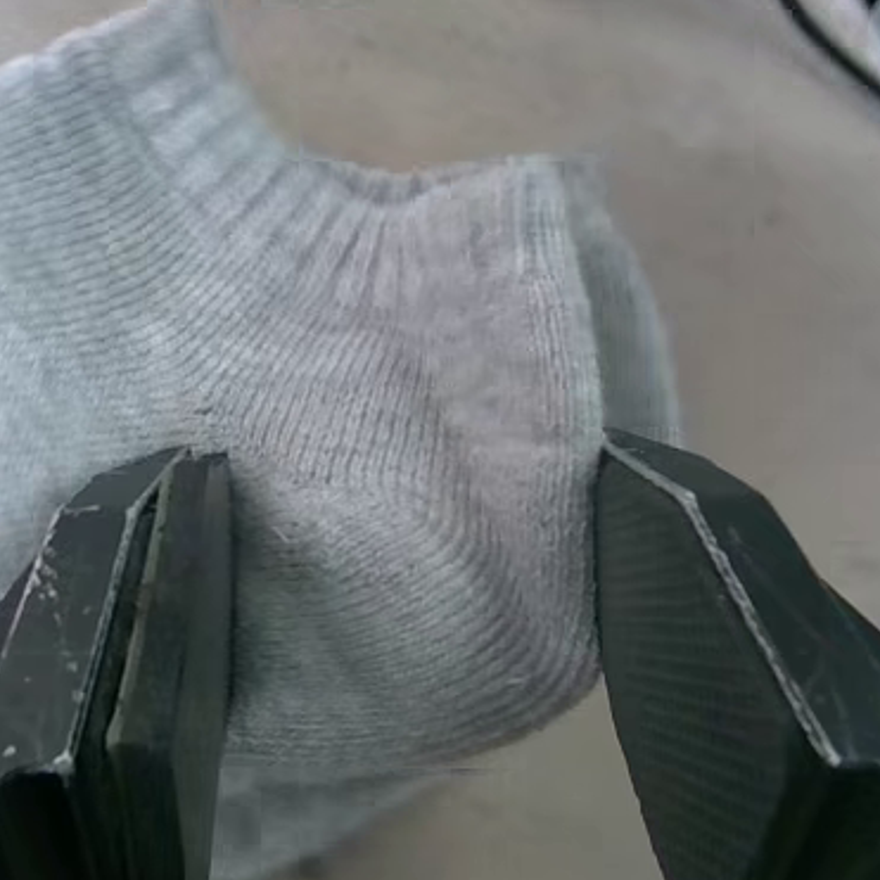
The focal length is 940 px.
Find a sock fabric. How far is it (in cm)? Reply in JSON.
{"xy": [69, 271], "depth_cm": 11.1}
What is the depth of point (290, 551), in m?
0.099
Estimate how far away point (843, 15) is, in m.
0.291
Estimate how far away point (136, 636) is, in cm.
6.7
